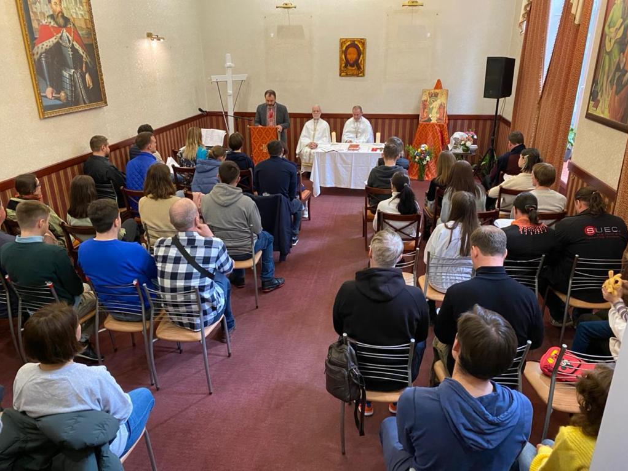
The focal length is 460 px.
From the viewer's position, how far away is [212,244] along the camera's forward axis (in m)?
2.98

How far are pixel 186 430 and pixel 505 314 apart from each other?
1930 mm

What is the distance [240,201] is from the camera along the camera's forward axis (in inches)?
153

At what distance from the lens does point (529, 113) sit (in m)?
6.49

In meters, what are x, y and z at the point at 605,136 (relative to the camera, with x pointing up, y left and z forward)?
(0.91, -2.66, 4.17)

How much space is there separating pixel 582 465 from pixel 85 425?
172 cm

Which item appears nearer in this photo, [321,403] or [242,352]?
[321,403]

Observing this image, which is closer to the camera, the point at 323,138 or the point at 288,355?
the point at 288,355

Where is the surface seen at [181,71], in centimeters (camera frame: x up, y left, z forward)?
(287, 232, 801)

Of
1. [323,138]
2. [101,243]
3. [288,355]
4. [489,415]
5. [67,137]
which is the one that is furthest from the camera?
[323,138]

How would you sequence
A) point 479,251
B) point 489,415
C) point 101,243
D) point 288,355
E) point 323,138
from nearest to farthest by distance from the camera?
point 489,415
point 479,251
point 101,243
point 288,355
point 323,138

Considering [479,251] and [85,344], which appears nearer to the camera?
[479,251]

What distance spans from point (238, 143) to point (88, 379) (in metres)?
4.09

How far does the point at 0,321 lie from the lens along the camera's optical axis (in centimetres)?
386

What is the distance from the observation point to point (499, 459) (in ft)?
5.04

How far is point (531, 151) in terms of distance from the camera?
15.5ft

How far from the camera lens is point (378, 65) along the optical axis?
8.51m

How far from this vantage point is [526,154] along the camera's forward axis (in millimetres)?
4752

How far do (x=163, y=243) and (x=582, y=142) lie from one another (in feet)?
13.8

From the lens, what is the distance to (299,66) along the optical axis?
28.7 ft

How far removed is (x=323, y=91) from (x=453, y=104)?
2460 mm

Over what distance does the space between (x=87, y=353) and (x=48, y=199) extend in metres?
2.29

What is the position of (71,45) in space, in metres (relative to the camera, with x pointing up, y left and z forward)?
(2.11, 2.68, 5.07)
